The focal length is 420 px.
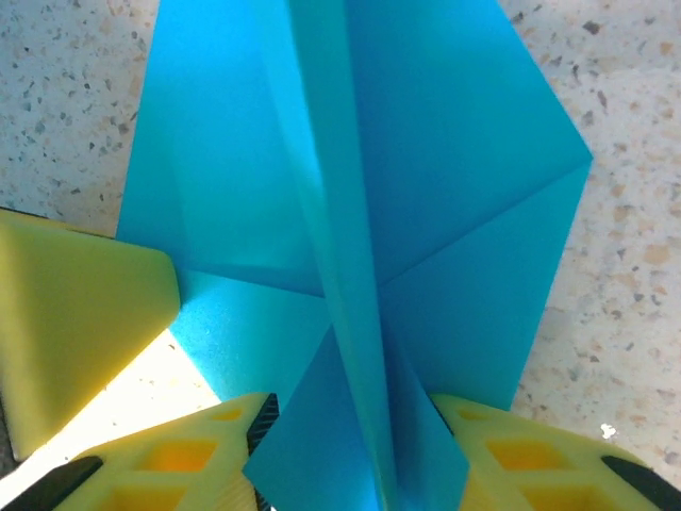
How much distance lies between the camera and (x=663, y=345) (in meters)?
0.083

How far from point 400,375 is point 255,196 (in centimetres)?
5.2

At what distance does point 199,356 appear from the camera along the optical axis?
0.110m

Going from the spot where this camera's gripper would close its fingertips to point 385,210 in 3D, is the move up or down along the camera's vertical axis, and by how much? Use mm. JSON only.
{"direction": "up", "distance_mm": 45}

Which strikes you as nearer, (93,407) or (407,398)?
(407,398)

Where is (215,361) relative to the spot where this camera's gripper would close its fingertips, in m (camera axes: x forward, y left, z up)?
(0.016, 0.035, 0.008)

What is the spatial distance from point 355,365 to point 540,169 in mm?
53

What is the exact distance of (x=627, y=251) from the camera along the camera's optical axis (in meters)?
0.082

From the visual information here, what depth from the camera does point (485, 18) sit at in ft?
0.265

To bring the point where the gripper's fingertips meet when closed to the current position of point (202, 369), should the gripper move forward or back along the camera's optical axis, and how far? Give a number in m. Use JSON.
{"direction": "forward", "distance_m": 0.018}

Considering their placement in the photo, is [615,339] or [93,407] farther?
[93,407]

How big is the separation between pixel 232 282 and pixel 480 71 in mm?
72

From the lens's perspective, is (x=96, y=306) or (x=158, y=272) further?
(x=158, y=272)

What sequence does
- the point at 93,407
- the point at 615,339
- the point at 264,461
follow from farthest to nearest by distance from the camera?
the point at 93,407, the point at 615,339, the point at 264,461

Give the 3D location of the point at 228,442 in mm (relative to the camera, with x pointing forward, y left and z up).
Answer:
(67, 18, -30)

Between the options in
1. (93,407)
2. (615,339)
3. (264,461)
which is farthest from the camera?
(93,407)

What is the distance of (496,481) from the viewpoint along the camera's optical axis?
0.056 m

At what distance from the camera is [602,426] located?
88 millimetres

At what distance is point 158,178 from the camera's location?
0.347 ft

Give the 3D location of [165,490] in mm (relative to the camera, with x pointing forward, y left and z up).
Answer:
(56, 24, -31)

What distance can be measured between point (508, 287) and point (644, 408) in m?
0.037

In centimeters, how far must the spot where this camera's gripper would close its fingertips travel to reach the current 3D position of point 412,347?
2.1

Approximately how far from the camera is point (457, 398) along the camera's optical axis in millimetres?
84

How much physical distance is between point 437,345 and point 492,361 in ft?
0.040

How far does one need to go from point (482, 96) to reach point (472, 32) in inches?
0.49

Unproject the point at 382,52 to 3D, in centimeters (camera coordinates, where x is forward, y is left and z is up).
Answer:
(8.6, -0.8, 4.3)

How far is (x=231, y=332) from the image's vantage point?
0.347 ft
